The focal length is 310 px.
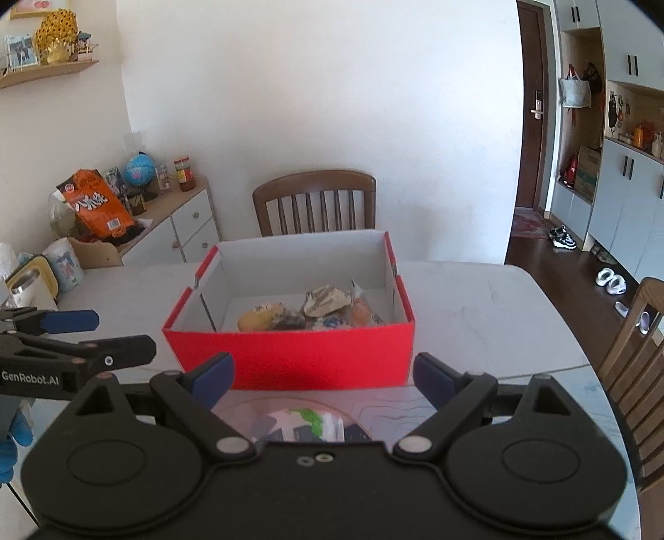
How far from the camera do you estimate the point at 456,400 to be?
0.073 m

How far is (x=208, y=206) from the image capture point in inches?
46.48

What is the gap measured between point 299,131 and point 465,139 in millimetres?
610

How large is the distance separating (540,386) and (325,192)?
3.668ft

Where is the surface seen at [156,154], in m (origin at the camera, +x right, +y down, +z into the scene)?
(-0.736, -0.562, 1.114)

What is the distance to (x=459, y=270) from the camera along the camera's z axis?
0.537m

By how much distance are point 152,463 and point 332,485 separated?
0.113 feet

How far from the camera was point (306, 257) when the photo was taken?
1.582 feet

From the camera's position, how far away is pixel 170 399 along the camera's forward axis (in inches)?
2.81

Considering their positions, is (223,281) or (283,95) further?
(283,95)

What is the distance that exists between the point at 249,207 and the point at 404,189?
630 millimetres

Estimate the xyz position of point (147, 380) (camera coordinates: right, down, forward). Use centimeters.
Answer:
(-26.1, 14.1, 38.4)

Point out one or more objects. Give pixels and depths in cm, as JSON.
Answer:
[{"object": "red box", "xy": [291, 357], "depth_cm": 31.9}, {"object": "table", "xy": [477, 316], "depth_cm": 43.4}]

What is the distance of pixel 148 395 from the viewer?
7.8 cm

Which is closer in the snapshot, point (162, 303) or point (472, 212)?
point (162, 303)

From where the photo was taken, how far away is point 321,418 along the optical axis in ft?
0.933

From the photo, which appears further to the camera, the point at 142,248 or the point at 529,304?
the point at 142,248

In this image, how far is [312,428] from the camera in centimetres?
27.0
